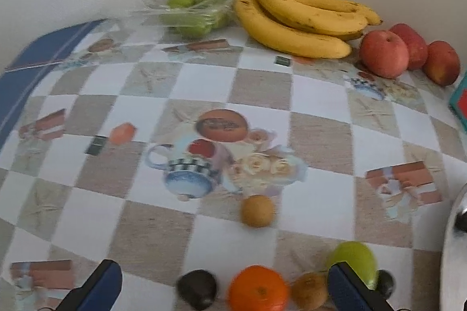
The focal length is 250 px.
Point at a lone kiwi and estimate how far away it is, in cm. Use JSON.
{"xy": [257, 210], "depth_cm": 18.0}
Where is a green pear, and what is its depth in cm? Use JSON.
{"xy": [355, 260], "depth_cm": 14.6}
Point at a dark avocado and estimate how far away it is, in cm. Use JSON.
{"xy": [197, 288], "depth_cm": 15.6}
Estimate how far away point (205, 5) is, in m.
0.29
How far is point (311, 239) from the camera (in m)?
0.19
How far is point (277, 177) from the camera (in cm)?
21.3
